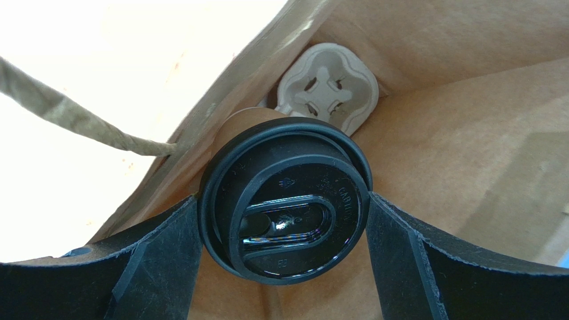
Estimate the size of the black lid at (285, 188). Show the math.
Real size ≈ 7.9 cm
Edge pixels: (270, 284), (297, 118)
Apparent size = √((297 - 270)² + (284 - 118)²) = 168 px
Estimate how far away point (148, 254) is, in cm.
8.3
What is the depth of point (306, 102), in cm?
37.1
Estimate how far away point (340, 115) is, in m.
0.375
